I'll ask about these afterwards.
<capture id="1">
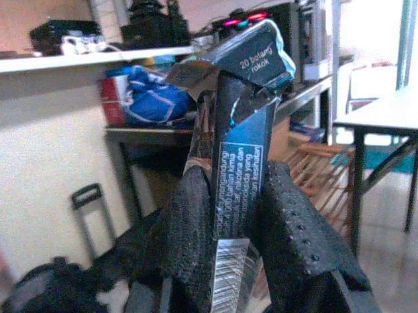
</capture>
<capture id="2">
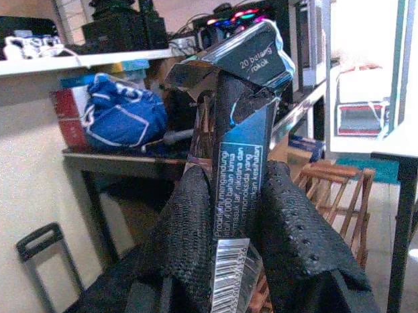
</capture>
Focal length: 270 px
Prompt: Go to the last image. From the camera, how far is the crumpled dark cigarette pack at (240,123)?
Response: I'd estimate 82 mm.

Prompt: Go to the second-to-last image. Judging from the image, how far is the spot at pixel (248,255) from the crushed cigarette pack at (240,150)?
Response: About 32 mm apart.

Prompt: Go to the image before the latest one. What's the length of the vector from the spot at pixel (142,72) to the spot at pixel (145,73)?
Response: Straight line: 15 mm.

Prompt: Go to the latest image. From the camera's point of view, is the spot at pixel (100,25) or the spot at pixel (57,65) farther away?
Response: The spot at pixel (100,25) is further away.

